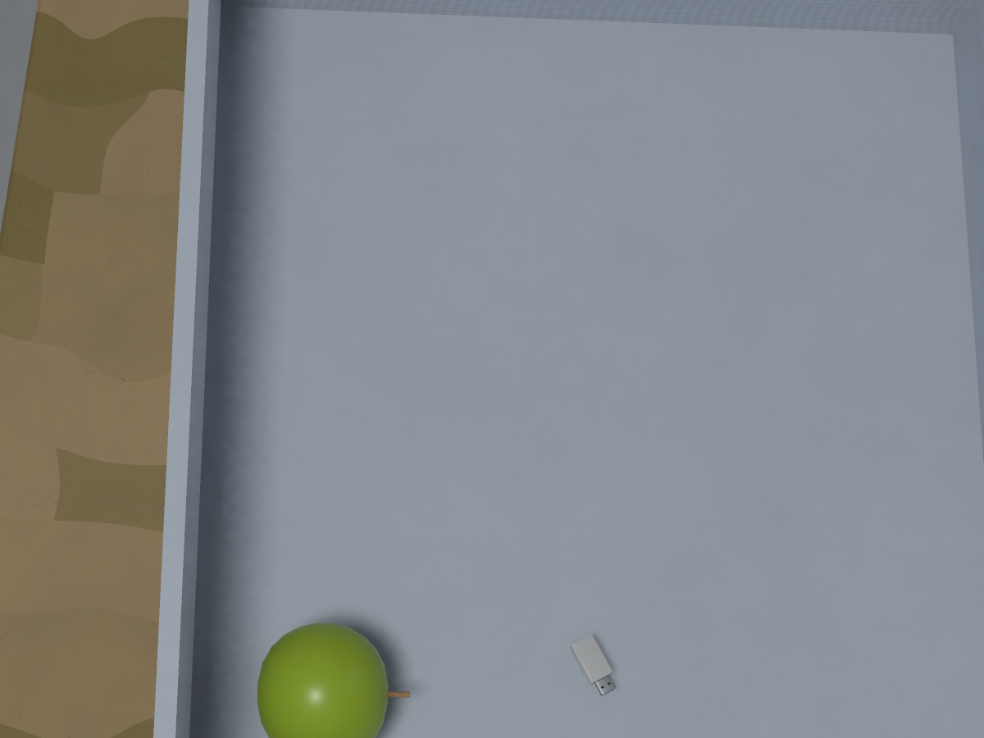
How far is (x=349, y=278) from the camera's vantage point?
1148 millimetres

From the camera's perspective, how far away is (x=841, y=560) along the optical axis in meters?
1.121

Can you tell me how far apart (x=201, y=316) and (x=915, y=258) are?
36.5cm

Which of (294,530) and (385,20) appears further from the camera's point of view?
(385,20)

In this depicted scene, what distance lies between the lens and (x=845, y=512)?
1.129m

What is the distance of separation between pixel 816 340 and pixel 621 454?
11.7cm

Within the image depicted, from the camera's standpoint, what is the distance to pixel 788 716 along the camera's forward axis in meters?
1.094

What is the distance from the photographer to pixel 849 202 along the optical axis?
1184mm

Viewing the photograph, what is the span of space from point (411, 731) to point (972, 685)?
268 millimetres

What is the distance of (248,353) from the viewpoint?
1.131m

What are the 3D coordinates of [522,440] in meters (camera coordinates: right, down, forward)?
(0.015, 0.035, 1.128)

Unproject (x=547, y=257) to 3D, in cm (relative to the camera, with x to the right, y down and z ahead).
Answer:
(2.8, -5.6, 116.0)

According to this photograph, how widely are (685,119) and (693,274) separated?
0.085 metres

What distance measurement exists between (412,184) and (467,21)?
97 mm

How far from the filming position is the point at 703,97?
119.6 cm

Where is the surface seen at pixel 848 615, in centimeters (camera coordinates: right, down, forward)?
(17.1, 11.8, 111.3)

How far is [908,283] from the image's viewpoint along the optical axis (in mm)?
1172

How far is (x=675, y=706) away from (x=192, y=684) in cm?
22.6

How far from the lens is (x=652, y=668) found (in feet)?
3.597
